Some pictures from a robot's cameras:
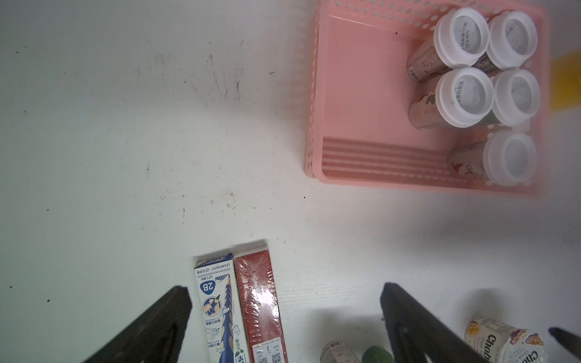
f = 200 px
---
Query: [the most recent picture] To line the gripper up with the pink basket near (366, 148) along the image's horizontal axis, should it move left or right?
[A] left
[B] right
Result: [B] right
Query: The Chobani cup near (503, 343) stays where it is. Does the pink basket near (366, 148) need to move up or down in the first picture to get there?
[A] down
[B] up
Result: [A] down
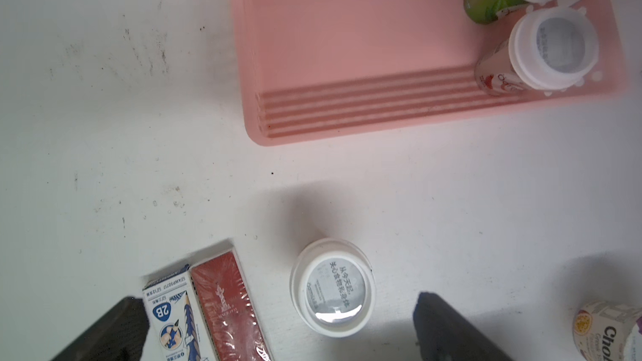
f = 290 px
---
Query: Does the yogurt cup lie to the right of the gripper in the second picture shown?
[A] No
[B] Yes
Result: [B] Yes
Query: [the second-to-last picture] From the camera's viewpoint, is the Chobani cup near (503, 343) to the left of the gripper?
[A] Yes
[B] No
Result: [B] No
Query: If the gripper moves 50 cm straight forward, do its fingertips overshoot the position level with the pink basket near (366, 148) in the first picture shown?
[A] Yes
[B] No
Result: [A] Yes
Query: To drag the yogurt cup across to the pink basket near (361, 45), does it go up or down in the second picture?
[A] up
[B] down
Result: [A] up
